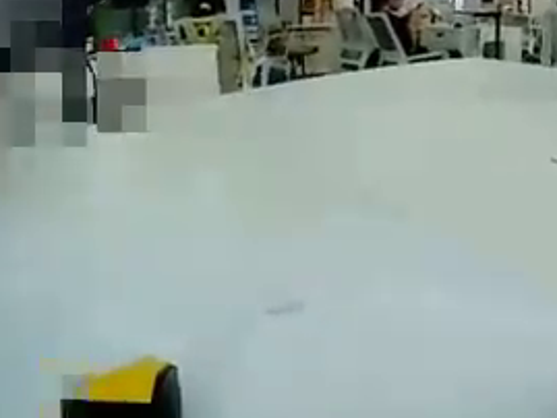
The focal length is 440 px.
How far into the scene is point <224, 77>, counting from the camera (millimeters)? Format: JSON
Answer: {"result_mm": 2389}
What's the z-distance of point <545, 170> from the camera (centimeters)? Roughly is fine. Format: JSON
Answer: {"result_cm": 25}
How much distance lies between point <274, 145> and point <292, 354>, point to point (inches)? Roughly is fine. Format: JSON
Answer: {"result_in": 9}
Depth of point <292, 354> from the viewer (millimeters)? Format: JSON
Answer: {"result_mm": 134}
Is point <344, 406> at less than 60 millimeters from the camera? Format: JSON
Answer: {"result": false}
